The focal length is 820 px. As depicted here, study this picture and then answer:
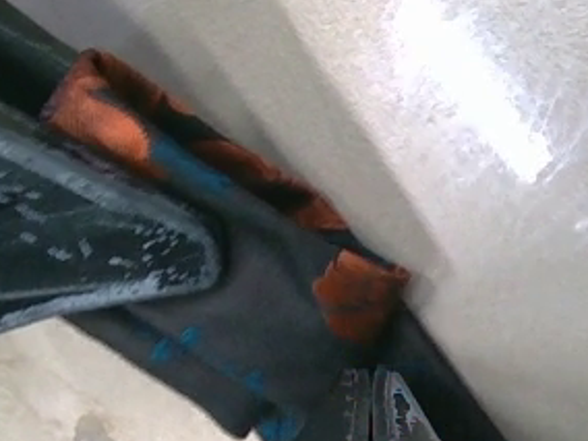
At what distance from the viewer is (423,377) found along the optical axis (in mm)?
155

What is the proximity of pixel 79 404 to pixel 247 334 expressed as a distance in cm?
8.8

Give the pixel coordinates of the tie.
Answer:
[259,309]

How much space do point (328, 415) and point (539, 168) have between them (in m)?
0.058

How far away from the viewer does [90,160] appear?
0.448 feet

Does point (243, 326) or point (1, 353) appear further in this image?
point (1, 353)

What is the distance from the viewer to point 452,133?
14.9 centimetres

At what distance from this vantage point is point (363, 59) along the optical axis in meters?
0.158

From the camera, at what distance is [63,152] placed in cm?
13.4

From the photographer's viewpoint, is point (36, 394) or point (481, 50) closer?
point (481, 50)

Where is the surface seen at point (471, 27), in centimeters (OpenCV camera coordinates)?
(3.1, -3.4, 14.5)

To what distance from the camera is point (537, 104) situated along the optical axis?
0.457 ft

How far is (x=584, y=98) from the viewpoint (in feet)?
0.441

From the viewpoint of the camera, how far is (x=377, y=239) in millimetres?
161

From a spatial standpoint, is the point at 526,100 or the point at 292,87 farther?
the point at 292,87

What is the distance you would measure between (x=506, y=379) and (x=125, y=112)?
8.2cm

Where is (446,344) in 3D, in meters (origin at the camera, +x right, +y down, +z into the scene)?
(0.030, 0.024, 0.155)

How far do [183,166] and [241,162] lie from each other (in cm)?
1.5
